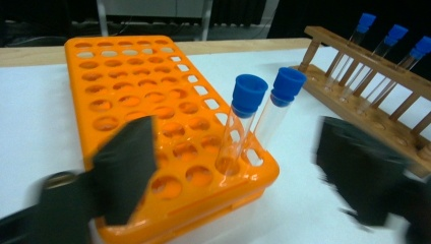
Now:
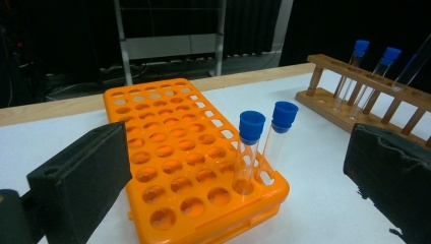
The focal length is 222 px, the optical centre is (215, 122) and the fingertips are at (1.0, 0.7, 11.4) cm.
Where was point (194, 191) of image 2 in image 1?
[170, 167]
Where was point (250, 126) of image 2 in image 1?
[248, 94]
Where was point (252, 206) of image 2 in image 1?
[237, 190]
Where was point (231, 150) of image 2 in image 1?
[216, 123]
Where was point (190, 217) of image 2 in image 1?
[163, 197]
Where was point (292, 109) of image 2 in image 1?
[298, 77]
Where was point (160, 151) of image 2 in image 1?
[131, 118]
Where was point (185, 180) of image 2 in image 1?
[159, 153]
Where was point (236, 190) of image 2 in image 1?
[219, 169]
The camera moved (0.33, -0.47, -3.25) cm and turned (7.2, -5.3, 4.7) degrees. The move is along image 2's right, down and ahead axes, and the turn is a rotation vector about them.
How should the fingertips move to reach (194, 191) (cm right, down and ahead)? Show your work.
Same point in image 1: (170, 167)
Lens distortion: small
With the camera's turn undone = (170, 167) rotated by (-7.2, 5.3, -4.7) degrees = (195, 199)
Disparity in y = 199 - 191 = 8 px, too small to triangulate
Depth by eye: about 17.5 cm
Right of the camera = (x - centre x) * depth / focal length = (194 - 215) * 17.5 / 222 = -1.7 cm
Down from the camera = (y - centre y) * depth / focal length = (191 - 122) * 17.5 / 222 = 5.4 cm
From the fingertips = (right, down, depth) - fingertips = (-1.7, 5.4, 17.5) - (1.0, 0.7, 11.4) = (-2.7, 4.7, 6.1) cm
Between the fingers? no
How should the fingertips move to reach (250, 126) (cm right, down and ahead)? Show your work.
Same point in image 1: (248, 94)
Lens distortion: small
With the camera's turn undone = (248, 94) rotated by (-7.2, 5.3, -4.7) degrees = (268, 118)
Disparity in x = 268 - 250 = 18 px
Pixels from centre = 268 - 215 = 53 px
Depth = (focal length * move right - pixels from centre * move ahead) / disparity = (222 * 0.33 - 53 * (-3.25)) / 18 = (73.26 - (-172.25)) / 18 = 245.51 / 18 = 13.6 cm
Right of the camera = (x - centre x) * depth / focal length = (250 - 215) * 13.6 / 222 = 2.1 cm
Down from the camera = (y - centre y) * depth / focal length = (126 - 122) * 13.6 / 222 = 0.2 cm
From the fingertips = (right, down, depth) - fingertips = (2.1, 0.2, 13.6) - (1.0, 0.7, 11.4) = (1.1, -0.5, 2.2) cm
Between the fingers? no
